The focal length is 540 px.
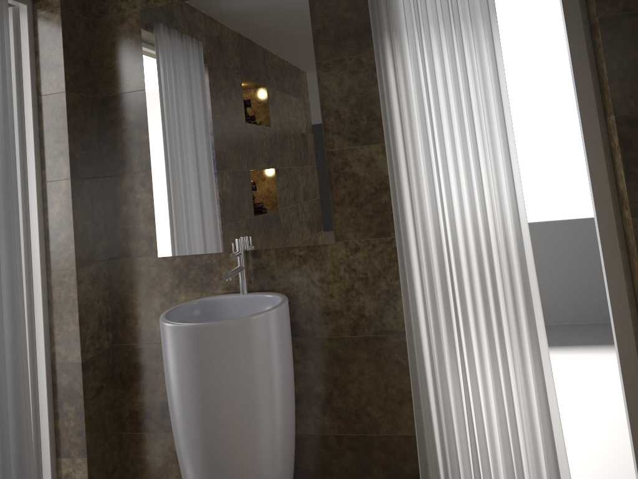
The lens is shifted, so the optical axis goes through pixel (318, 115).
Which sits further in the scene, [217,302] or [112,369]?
[112,369]

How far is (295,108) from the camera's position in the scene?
85.5 inches

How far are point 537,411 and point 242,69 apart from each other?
5.47 ft

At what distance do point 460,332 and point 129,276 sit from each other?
4.49 feet

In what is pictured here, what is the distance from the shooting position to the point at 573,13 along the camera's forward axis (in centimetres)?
205

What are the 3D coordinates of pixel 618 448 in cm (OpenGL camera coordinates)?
(135, -150, -243)

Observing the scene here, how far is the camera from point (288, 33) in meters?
2.20

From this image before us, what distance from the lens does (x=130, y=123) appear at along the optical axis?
92.8 inches

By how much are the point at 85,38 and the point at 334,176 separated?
127 centimetres

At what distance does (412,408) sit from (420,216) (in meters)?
0.71

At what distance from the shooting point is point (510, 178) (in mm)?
1919

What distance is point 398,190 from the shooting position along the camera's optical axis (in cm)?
201

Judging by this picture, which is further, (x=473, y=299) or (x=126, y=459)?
(x=126, y=459)

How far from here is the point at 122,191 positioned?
2.34 meters

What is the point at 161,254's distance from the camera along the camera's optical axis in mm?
2265

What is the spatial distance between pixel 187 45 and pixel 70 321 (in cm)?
120

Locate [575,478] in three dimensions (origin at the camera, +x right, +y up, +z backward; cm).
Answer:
(107, -151, -224)

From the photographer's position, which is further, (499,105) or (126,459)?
(126,459)

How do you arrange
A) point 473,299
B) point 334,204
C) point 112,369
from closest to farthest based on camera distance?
point 473,299 → point 334,204 → point 112,369

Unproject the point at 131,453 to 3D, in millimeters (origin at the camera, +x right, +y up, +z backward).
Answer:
(-780, -1401, -2237)

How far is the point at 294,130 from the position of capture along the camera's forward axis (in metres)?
2.16

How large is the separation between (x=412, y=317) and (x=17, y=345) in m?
1.34

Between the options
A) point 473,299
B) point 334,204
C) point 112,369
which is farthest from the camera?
point 112,369
